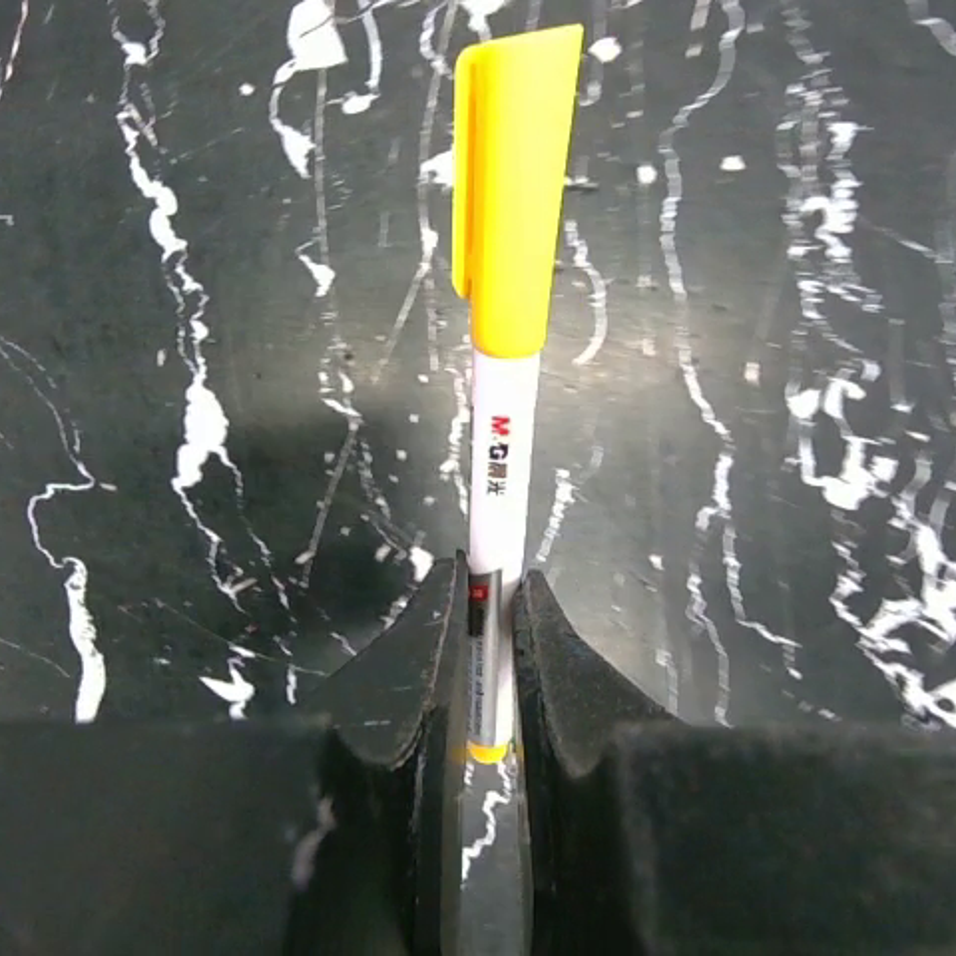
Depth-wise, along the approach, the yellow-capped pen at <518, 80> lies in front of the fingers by 1 cm.
